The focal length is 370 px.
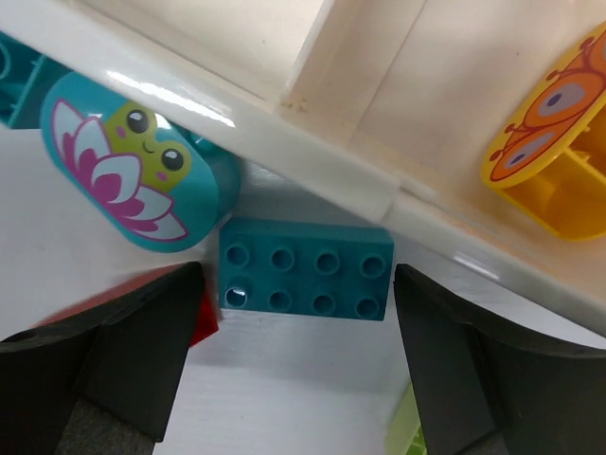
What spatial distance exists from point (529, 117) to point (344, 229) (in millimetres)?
73

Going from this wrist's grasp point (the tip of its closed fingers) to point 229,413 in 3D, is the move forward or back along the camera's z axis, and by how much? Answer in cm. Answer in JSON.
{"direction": "forward", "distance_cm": 2.6}

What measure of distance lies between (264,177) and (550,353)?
10.9 centimetres

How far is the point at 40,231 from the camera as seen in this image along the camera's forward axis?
0.503 feet

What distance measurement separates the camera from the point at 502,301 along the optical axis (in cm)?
15.6

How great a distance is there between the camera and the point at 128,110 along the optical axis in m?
0.111

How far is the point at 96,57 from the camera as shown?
0.215ft

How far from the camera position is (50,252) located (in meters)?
0.156

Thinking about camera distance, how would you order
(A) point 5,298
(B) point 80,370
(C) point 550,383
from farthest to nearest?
(A) point 5,298, (B) point 80,370, (C) point 550,383

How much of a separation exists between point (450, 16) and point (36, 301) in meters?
0.203

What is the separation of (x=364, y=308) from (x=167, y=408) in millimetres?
73

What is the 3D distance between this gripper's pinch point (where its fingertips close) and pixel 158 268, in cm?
5.9

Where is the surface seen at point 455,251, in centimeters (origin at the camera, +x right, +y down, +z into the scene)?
(3.2, 0.6, 8.2)

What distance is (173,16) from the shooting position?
0.426 feet

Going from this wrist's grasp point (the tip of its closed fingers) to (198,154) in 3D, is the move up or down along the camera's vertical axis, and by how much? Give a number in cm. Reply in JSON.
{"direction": "up", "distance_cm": 4.1}

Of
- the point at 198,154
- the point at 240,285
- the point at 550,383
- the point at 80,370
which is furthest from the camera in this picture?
the point at 240,285

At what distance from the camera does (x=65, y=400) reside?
0.068 meters

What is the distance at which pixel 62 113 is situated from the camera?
0.112m

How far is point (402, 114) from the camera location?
0.136 m

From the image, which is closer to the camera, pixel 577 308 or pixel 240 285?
pixel 577 308

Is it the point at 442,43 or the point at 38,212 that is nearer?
the point at 442,43

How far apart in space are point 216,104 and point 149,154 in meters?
0.057

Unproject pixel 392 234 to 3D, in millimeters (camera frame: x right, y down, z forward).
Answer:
(33, 4, 150)

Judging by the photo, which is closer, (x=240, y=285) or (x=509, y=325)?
(x=509, y=325)

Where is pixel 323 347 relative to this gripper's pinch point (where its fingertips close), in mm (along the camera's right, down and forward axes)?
(11, 35, 15)

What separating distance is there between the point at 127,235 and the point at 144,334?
1.48 inches

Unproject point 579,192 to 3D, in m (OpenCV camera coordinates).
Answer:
(0.079, -0.009, 0.108)
